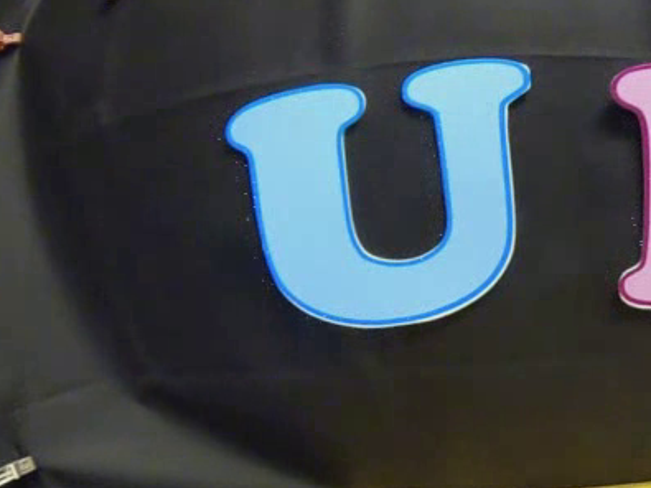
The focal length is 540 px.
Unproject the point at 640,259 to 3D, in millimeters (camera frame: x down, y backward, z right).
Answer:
(10, -483, 327)

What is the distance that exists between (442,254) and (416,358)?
15.0cm

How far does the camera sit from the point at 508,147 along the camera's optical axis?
1.700ft

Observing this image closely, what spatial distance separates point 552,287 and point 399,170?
22.0 cm

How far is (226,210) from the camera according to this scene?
24.74 inches

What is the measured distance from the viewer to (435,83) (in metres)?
0.53

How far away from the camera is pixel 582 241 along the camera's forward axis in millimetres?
506

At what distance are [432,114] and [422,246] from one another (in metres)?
0.16

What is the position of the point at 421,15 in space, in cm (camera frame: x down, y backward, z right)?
(-28.4, -53.2, 7.1)

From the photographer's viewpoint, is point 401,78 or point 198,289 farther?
point 198,289

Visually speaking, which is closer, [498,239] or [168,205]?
[498,239]

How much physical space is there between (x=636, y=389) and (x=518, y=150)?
0.34 meters

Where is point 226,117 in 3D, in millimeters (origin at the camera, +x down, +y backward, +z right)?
(-168, -615, -131)

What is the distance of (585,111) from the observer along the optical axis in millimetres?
488

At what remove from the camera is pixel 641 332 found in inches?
19.47

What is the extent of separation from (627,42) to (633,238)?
25.0 cm

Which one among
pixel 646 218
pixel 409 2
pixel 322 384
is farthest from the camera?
pixel 322 384

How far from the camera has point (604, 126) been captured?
0.48 metres

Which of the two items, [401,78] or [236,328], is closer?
[401,78]

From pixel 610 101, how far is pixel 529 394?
393 mm

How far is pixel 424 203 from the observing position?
0.55 m

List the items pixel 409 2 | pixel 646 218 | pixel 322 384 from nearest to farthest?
pixel 646 218 < pixel 409 2 < pixel 322 384

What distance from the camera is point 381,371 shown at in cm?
61.9
